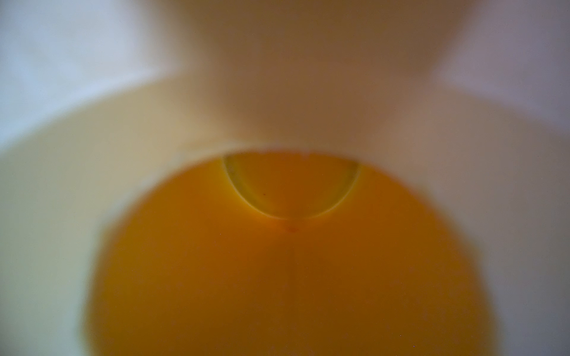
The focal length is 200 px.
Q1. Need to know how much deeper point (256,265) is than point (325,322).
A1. 7.1 cm

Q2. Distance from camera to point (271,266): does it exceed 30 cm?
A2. no

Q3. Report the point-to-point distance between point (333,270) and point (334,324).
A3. 4.5 cm

